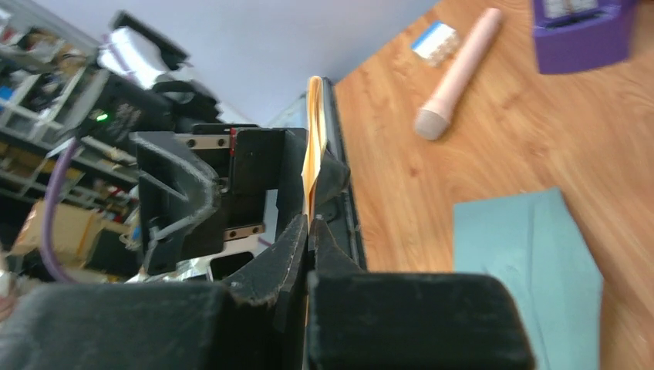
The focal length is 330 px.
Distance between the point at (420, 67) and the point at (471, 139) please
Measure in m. ~0.208 m
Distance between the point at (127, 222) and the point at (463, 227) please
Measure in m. ~4.539 m
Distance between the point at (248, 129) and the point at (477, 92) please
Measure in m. ~0.409 m
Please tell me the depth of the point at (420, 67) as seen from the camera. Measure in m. Roughly 0.616 m from the viewpoint.
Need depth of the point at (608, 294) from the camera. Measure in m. It's about 0.308 m away.
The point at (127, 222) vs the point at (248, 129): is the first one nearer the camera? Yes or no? No.
